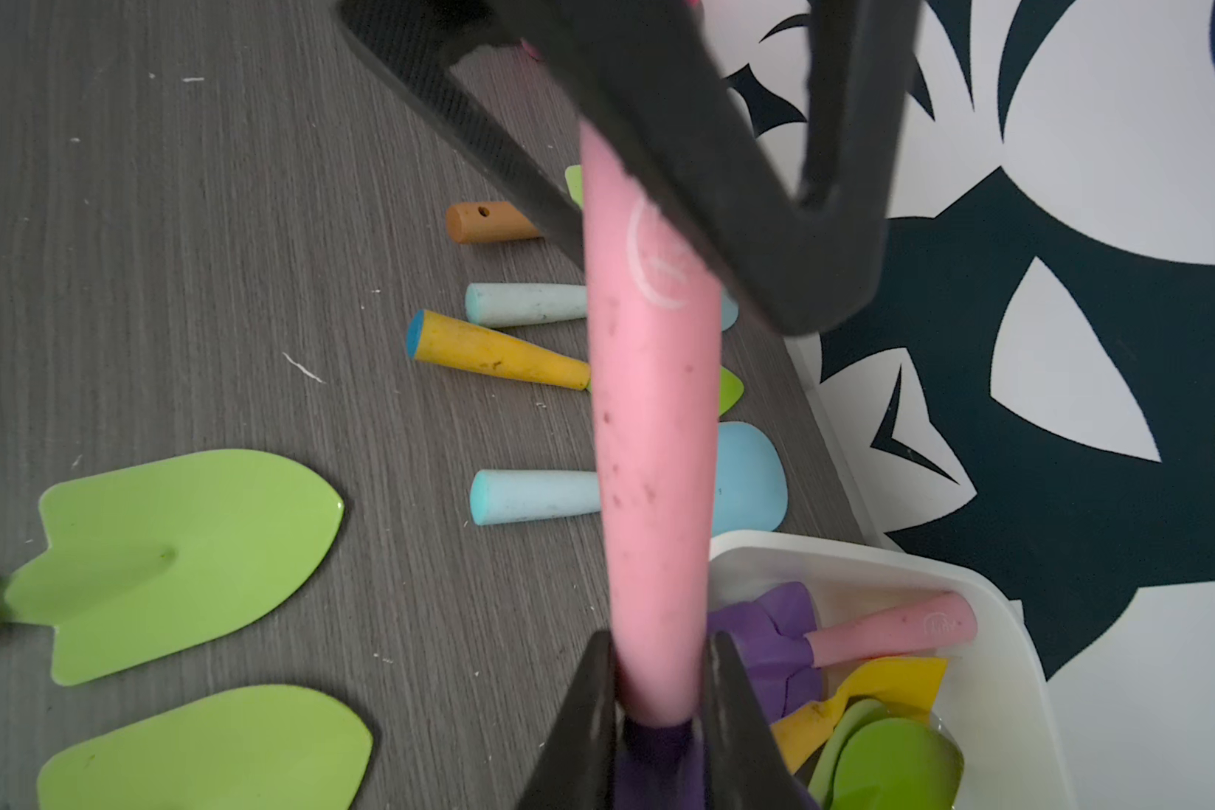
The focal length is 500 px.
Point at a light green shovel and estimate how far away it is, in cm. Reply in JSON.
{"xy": [187, 541], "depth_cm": 21.2}
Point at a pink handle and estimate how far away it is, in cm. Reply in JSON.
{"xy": [935, 623], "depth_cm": 28.6}
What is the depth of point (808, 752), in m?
0.248
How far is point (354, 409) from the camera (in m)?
0.259
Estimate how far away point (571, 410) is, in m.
0.307
